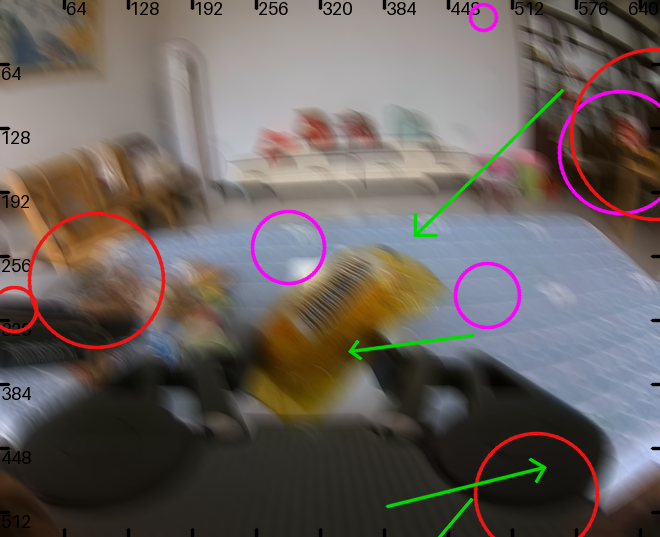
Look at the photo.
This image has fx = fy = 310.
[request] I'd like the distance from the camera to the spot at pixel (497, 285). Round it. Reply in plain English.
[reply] It's 0.4 meters away.
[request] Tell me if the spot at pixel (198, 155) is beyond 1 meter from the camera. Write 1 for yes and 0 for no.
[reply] 1
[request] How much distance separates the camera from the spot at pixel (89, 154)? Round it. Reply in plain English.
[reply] Depth: 1.7 meters.
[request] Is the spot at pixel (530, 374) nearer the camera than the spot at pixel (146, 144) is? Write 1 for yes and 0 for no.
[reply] 1
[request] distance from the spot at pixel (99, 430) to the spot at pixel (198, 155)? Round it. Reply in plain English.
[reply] Somewhere around 3.0 meters.
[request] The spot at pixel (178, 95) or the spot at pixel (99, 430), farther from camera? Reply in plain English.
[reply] That would be the spot at pixel (178, 95).
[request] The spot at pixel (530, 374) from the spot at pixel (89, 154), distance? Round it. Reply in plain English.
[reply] approx 2.5 meters
